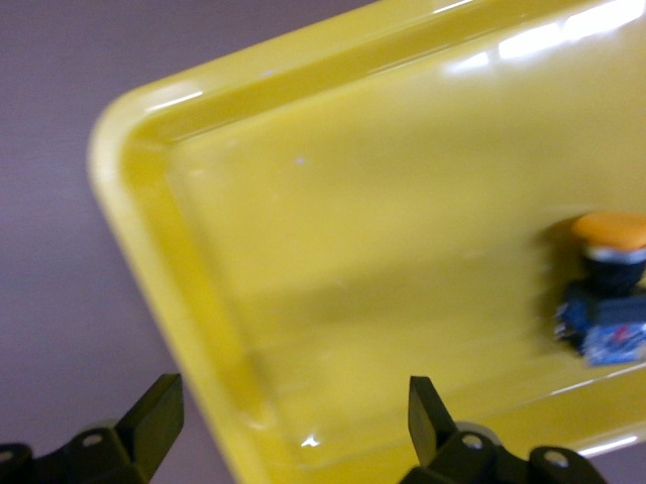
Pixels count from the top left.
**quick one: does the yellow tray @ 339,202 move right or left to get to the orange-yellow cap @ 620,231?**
right

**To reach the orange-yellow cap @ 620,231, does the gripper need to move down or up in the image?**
up

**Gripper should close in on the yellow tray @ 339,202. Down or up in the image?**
up

